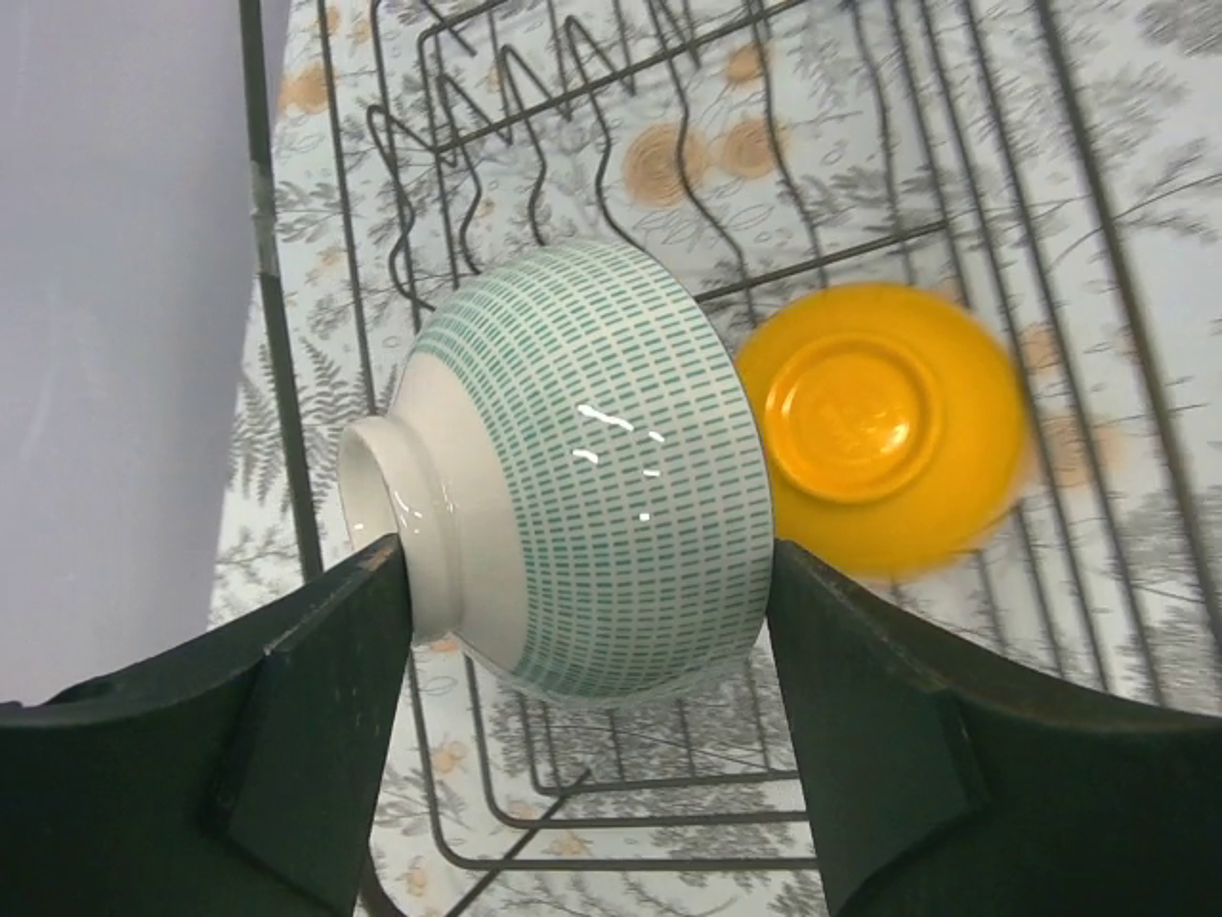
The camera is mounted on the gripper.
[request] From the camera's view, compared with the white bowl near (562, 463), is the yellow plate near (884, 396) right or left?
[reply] right
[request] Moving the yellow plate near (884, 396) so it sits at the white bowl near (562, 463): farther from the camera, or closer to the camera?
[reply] closer
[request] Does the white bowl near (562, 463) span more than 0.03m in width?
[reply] yep
